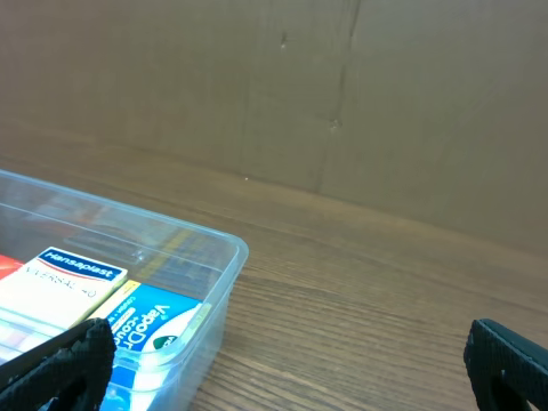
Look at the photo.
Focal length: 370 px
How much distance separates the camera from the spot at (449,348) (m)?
Close to 0.353 meters.
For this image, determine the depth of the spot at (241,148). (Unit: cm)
Estimated at 65.1 centimeters.
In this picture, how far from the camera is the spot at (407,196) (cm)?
Depth: 59.6 centimeters.
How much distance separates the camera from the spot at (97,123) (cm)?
Around 72.0 centimeters.
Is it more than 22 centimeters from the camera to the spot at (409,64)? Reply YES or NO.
YES
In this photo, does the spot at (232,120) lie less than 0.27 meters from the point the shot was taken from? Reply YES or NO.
NO
